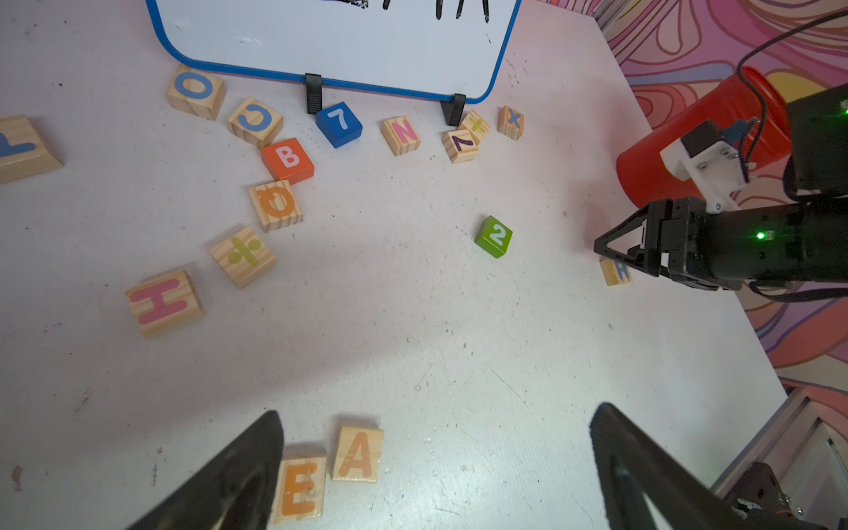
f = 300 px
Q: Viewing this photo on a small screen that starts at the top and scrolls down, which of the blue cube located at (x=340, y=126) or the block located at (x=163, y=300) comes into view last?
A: the block
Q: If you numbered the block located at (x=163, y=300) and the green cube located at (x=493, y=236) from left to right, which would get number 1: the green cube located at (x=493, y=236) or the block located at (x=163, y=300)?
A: the block
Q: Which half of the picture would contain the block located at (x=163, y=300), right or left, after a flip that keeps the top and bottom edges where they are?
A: right
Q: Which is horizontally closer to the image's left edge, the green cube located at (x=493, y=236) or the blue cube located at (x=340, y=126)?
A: the blue cube
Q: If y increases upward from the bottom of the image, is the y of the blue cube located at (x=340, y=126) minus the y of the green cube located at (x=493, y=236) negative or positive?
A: positive
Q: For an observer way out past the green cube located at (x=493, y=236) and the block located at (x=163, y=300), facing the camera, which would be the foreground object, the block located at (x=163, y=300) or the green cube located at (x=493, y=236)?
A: the green cube
